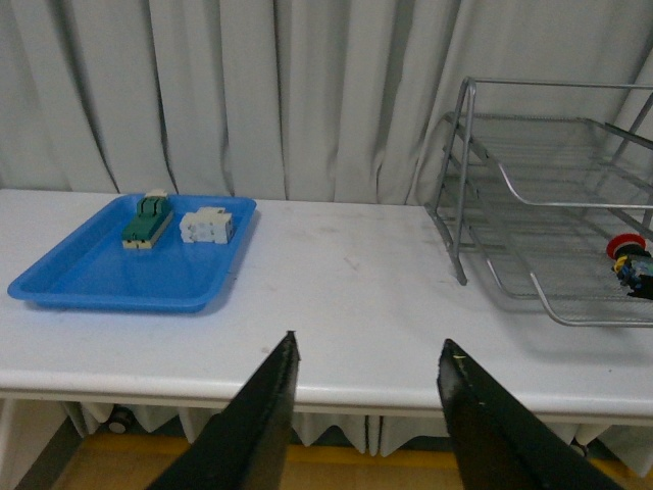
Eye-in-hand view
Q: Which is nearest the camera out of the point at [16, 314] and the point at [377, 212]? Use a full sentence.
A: The point at [16, 314] and the point at [377, 212] differ in depth, and the closer of them is the point at [16, 314].
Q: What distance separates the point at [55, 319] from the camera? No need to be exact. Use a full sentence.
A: Seen from the camera, the point at [55, 319] lies at a depth of 49 cm.
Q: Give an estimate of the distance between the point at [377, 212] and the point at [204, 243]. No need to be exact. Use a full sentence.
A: The 3D distance between the point at [377, 212] and the point at [204, 243] comes to 32 cm.
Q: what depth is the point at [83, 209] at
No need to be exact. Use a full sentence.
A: The camera is separated from the point at [83, 209] by 75 cm.
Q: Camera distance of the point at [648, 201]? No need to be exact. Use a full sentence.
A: The point at [648, 201] is at a depth of 62 cm.
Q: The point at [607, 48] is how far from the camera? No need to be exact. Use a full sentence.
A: The camera sees the point at [607, 48] at a depth of 64 cm.
